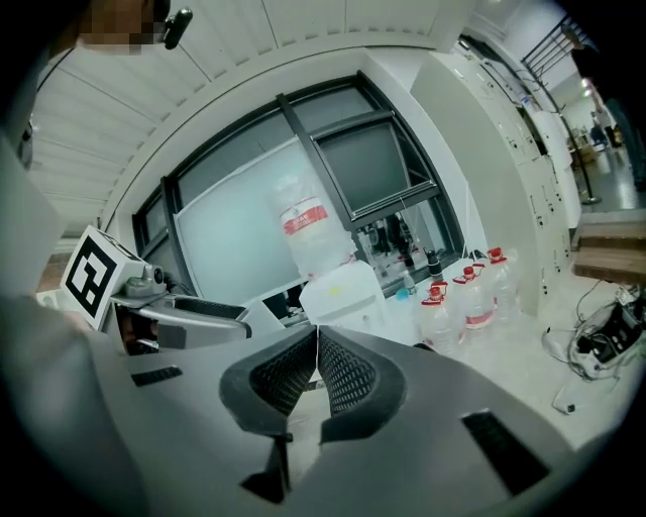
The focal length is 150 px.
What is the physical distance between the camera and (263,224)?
1.256 meters

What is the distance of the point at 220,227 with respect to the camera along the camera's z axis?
127.9 centimetres

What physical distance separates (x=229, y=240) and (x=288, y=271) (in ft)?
2.052

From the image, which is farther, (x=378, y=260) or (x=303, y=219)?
(x=378, y=260)

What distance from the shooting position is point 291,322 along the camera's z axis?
4.635 ft

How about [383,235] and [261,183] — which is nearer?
[261,183]

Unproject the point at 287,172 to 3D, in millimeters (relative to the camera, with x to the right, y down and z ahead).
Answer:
(-303, -705, 1213)

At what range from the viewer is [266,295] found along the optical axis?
129.9cm

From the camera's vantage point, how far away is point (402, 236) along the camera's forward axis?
1.455 m

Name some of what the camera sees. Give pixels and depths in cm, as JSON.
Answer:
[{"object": "dispenser", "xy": [346, 290], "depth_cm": 53.5}]

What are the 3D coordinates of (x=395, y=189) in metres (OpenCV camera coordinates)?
(0.697, -0.613, 1.312)

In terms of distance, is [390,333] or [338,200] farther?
[338,200]

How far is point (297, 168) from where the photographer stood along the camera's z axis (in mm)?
1206

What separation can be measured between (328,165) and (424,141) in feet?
2.827

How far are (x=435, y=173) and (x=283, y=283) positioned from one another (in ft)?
5.347

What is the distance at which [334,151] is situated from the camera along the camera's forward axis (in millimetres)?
1212

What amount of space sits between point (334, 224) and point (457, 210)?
1172 mm

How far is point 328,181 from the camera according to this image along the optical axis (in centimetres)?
113.1
